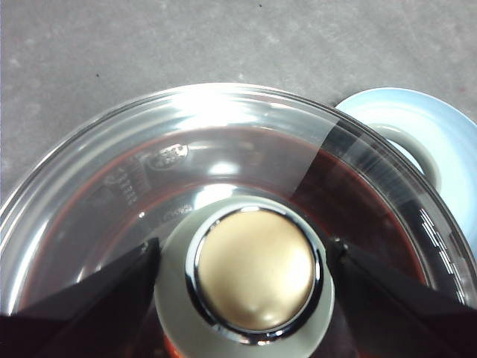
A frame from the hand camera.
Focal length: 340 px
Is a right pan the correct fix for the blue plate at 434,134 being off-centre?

yes

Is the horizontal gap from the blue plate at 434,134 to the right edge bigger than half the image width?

no

